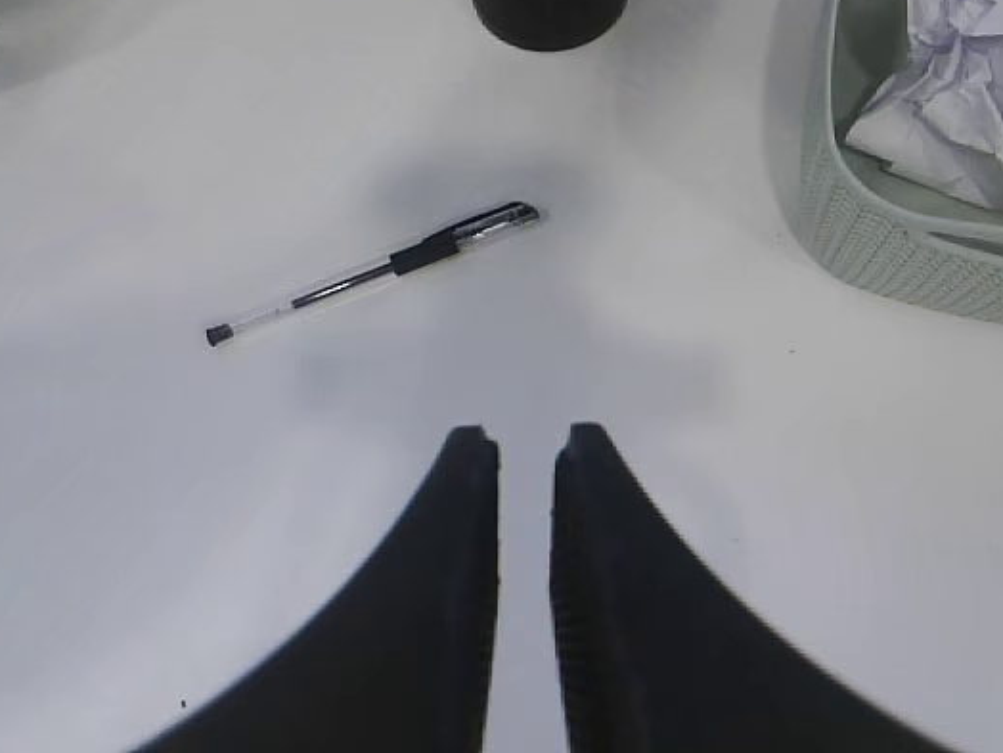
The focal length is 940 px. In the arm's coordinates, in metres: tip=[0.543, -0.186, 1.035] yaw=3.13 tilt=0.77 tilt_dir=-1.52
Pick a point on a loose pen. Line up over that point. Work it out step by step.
Loose pen: at (372, 273)
Going straight down, the gripper lands at: (545, 545)
Offset right in the image ≈ -0.073 m
Offset up in the image ≈ 0.115 m
Image right, in the arm's axes = (cos(yaw), sin(yaw)) = (cos(3.13), sin(3.13)) = (-1.000, 0.012)
Image up, in the arm's axes = (-sin(yaw), cos(yaw)) = (-0.012, -1.000)
Move = offset right * image right + offset up * image up = -0.073 * (-1.000, 0.012) + 0.115 * (-0.012, -1.000) = (0.072, -0.116) m
New position = tip + move = (0.543, -0.186) + (0.072, -0.116) = (0.615, -0.302) m
Distance to move = sqrt(0.072^2 + (-0.116)^2) = 0.137 m
Lined up before the move (within 0.02 m)? 0.137 >= 0.02, so no
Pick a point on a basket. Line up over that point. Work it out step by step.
Basket: at (833, 198)
Going straight down, the gripper lands at: (545, 545)
Offset right in the image ≈ 0.108 m
Offset up in the image ≈ 0.116 m
Image right, in the arm's axes = (cos(yaw), sin(yaw)) = (cos(3.13), sin(3.13)) = (-1.000, 0.012)
Image up, in the arm's axes = (-sin(yaw), cos(yaw)) = (-0.012, -1.000)
Move = offset right * image right + offset up * image up = 0.108 * (-1.000, 0.012) + 0.116 * (-0.012, -1.000) = (-0.109, -0.115) m
New position = tip + move = (0.543, -0.186) + (-0.109, -0.115) = (0.434, -0.301) m
Distance to move = sqrt((-0.109)^2 + (-0.115)^2) = 0.158 m
Lined up before the move (within 0.02 m)? 0.158 >= 0.02, so no
